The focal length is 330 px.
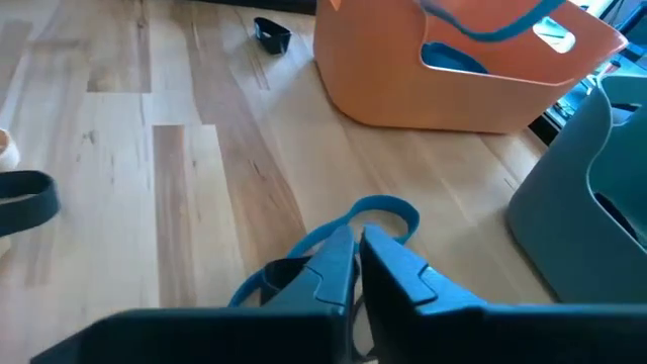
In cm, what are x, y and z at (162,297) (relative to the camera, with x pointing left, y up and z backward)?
(8.5, -5.9, -16.6)

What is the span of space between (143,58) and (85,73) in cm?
4.8

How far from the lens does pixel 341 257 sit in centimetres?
7.8

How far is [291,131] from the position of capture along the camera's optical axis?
0.28 meters

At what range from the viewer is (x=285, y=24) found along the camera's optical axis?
404mm

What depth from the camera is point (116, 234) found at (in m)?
0.18

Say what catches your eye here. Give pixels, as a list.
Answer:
- blue band (376, 218)

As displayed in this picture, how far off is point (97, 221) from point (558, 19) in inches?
18.28

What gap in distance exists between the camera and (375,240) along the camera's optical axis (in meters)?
0.09

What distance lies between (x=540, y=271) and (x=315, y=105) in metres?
0.23

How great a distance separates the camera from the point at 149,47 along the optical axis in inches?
11.83

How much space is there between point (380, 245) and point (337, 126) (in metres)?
0.22

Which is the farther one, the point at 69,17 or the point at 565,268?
the point at 69,17

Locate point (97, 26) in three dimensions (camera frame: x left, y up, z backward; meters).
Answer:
(0.215, 0.144, -0.300)

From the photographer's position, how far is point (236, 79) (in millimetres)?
303

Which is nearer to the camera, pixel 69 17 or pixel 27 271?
pixel 27 271

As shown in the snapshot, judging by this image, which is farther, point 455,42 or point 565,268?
point 455,42

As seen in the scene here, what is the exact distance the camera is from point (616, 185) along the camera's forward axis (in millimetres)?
314
